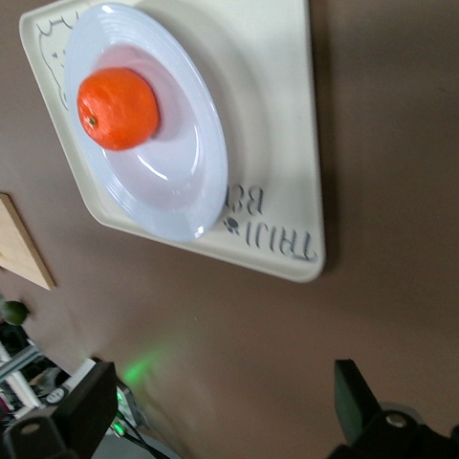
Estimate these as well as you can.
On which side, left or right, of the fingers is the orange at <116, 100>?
Left.
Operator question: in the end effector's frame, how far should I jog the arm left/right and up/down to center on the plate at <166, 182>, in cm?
7.9 centimetres left and 8.5 centimetres up.
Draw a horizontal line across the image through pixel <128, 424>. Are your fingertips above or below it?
Above.
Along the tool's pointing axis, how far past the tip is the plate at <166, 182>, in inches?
10.0 inches.
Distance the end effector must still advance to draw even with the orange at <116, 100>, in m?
0.174 metres.
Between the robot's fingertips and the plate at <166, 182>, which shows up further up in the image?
The plate at <166, 182>.
